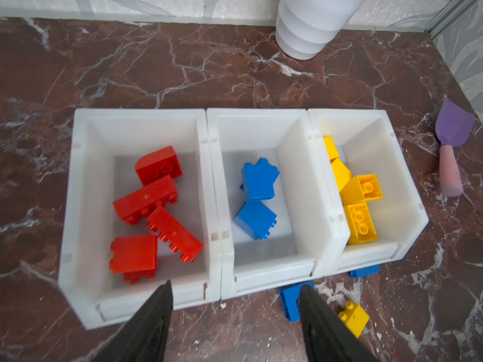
**Question:** Does the small yellow brick seen at (336, 156) sit on the left-hand side of the gripper in this picture?
**Answer:** No.

**Question:** What translation, sideways and vertical only, points the jaws at the small yellow lego seen at (354, 317)? No need to be exact.
**Answer:** 15cm to the right, 16cm down.

**Question:** Say whether the blue lego seen at (255, 217) is less than 20cm from the pincer tips.
**Answer:** Yes.

**Question:** By how much, and which way, is the blue brick seen at (364, 272) off to the side of the gripper? No need to be exact.
**Answer:** 17cm to the right.

**Question:** How far ahead along the tool axis is the blue brick seen at (364, 272) from the TCP? No need to be exact.
**Answer:** 12cm.

**Question:** How far in the gripper's pointing direction does the small yellow lego seen at (354, 317) lie beyond the fingertips? No need to be exact.
**Answer:** 9cm.

